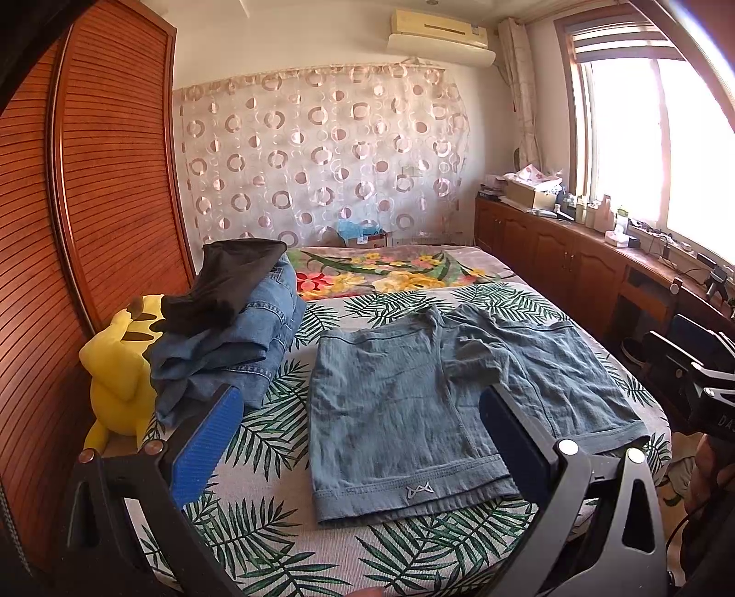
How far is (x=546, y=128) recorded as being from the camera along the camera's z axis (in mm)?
1478

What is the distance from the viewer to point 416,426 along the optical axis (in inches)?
10.48

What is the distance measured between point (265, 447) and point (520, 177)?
2.160 metres

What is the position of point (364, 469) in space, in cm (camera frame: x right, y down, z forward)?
(0.3, 14.3, 22.5)

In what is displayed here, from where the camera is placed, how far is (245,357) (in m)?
0.272

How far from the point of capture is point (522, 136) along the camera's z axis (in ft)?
5.327

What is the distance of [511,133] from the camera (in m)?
1.855

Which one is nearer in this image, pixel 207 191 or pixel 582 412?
pixel 582 412

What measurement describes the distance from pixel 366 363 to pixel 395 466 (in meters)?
0.151

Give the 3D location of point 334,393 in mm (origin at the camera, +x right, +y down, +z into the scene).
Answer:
(-29, 96, 309)

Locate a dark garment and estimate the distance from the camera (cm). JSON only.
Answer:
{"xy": [229, 280], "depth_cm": 28.4}

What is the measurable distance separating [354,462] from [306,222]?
2.046 m

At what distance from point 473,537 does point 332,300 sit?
438 mm

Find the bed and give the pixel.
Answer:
(413, 551)

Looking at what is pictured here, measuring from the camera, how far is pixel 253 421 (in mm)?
280

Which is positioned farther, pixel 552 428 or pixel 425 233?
pixel 425 233

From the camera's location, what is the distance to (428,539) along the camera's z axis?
0.537 ft

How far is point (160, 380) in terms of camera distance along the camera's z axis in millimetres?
236

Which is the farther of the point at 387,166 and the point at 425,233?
the point at 425,233
